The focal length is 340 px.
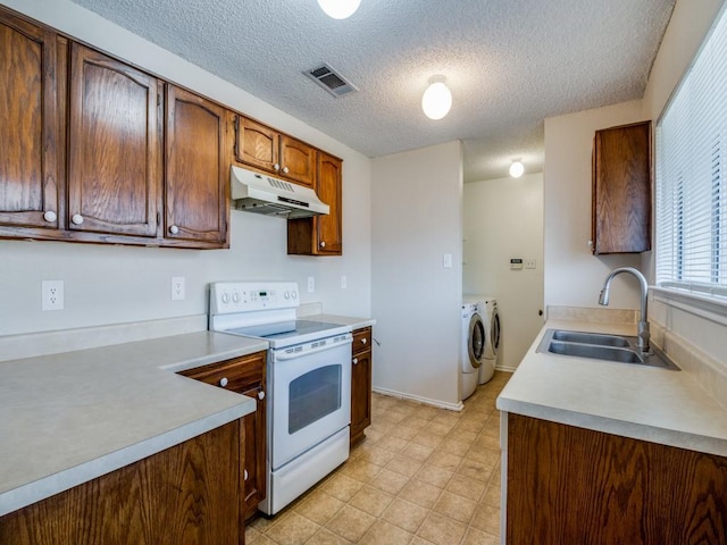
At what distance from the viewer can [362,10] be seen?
61.0 inches

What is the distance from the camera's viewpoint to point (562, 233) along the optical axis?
2.58 metres

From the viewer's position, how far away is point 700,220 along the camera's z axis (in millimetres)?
1330

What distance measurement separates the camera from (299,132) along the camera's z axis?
2732mm

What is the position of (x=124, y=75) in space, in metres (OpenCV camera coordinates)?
(-1.05, -0.87, 1.50)

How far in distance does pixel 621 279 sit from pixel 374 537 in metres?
2.26

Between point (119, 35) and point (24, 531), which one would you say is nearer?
point (24, 531)

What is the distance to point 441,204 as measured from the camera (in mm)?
3184

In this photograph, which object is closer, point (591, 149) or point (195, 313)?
point (195, 313)

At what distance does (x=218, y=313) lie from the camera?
2016mm

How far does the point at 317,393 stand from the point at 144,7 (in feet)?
6.89

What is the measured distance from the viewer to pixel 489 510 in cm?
183

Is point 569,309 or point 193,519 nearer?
point 193,519

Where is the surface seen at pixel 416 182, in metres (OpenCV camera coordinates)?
(0.51, -0.88, 3.33)

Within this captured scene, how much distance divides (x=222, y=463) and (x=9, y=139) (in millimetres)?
1328

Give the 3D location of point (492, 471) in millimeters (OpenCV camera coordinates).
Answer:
(815, 1261, 2166)

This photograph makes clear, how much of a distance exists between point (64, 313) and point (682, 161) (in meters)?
2.84

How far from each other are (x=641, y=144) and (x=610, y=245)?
61cm

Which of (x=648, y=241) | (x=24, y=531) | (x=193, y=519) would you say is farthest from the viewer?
(x=648, y=241)

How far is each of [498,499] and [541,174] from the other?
11.3 ft

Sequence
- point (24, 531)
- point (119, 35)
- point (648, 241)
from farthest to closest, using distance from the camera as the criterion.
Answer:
point (648, 241) → point (119, 35) → point (24, 531)

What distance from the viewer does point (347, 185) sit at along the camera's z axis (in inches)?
129

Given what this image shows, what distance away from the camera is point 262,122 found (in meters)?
2.25
